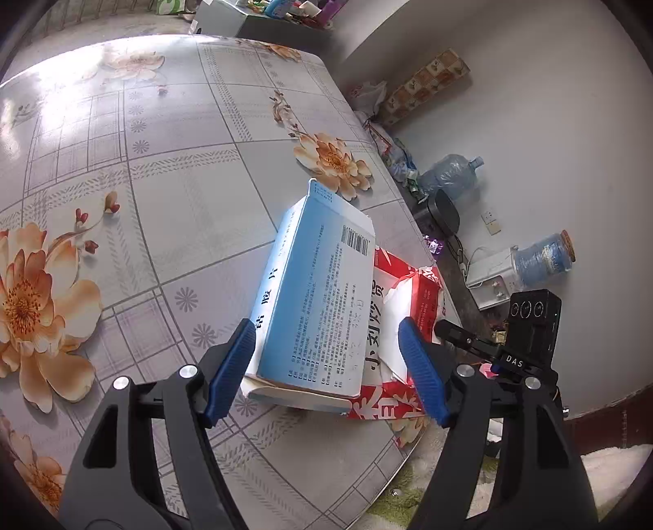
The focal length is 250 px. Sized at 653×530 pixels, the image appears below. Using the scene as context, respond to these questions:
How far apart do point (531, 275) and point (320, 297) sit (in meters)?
1.654

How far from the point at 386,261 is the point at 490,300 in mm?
1628

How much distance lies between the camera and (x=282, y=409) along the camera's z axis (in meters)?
0.139

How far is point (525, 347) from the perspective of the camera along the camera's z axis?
0.208 meters

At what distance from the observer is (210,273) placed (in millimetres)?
147

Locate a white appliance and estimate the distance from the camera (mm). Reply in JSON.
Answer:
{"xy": [490, 281], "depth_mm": 1400}

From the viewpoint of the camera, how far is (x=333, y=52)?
0.992 metres

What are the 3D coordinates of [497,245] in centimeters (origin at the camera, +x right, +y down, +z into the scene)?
(121.0, -10.4, 150.1)

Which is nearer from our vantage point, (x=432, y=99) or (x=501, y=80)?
(x=501, y=80)

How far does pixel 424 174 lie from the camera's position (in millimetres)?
1474

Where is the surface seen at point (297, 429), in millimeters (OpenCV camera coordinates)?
(-20, 112, 138)

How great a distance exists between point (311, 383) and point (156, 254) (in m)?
0.120

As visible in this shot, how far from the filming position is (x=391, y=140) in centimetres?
137.9

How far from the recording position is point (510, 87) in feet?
3.155

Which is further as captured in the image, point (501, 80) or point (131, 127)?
point (501, 80)

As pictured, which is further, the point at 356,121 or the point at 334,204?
the point at 356,121

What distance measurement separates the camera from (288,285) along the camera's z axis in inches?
5.61

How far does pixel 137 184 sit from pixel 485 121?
176.4 cm
